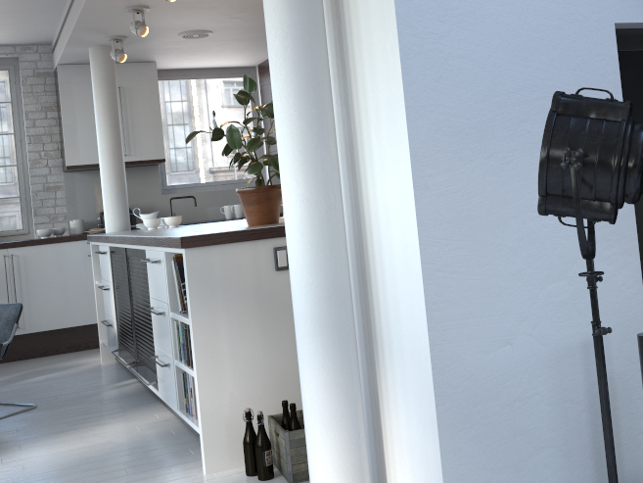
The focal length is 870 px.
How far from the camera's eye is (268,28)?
3.39 meters

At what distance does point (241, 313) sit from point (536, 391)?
5.89 feet

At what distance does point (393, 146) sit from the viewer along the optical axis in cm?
315

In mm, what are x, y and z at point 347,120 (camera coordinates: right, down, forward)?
(108, -491, 3513)

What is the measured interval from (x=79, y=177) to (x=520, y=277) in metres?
7.34

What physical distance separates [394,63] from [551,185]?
0.84 meters

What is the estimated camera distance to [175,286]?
495 cm

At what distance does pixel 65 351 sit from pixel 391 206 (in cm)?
674

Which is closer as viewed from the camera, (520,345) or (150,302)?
(520,345)

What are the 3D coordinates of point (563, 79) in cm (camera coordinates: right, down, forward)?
(93, -62, 327)

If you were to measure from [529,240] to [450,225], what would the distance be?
1.12 feet

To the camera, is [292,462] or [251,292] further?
[251,292]

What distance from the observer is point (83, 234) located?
9151 millimetres

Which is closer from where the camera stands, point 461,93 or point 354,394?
point 461,93

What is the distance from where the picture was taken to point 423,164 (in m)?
3.06

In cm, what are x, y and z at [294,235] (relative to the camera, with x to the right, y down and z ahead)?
(-11, -2, 339)

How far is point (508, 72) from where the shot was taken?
3181 millimetres

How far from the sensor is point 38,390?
24.0 ft

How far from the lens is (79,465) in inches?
194

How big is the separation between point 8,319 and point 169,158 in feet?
12.7

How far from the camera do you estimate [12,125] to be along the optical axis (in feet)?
31.3

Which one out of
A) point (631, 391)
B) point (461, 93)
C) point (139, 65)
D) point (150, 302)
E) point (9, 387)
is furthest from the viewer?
point (139, 65)

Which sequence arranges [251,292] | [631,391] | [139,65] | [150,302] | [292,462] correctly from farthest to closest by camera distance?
[139,65] → [150,302] → [251,292] → [292,462] → [631,391]
